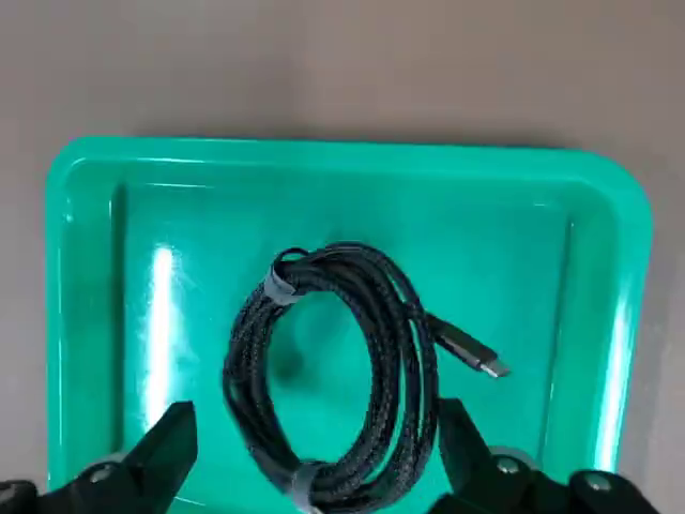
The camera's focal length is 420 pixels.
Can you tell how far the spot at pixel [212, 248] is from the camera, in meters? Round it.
about 0.26 m
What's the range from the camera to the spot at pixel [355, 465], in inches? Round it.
about 7 in
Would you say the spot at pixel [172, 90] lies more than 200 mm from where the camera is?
yes
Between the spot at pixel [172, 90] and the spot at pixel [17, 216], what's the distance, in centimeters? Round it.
about 15 cm
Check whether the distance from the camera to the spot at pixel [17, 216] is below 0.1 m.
no
